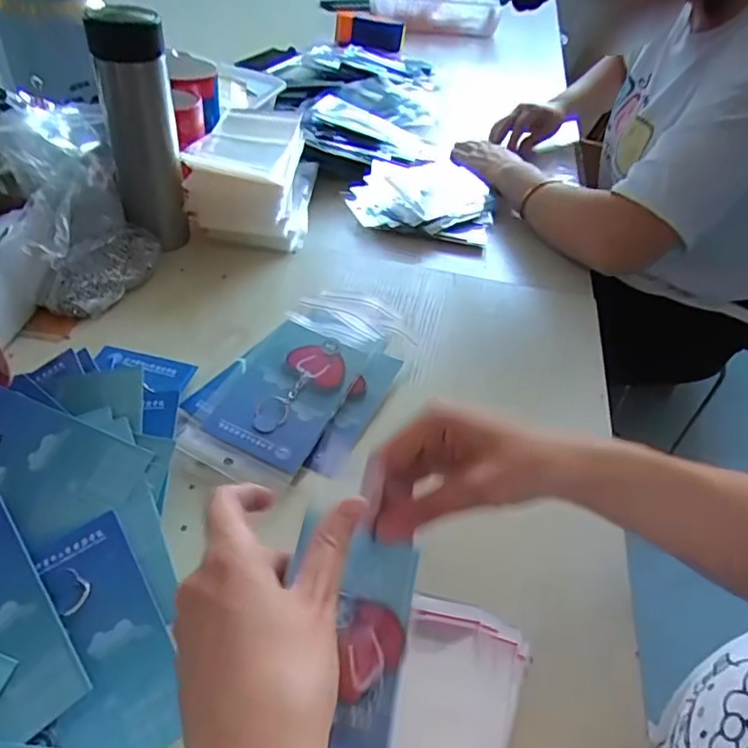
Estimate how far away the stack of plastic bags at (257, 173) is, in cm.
72.1
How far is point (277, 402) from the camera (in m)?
0.473
